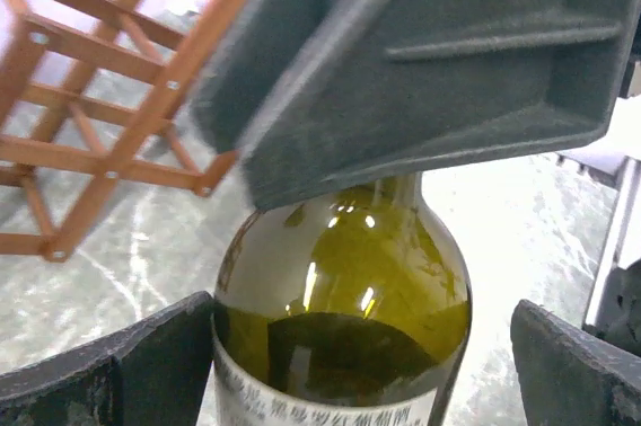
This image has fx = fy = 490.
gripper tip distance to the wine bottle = 4.3 centimeters
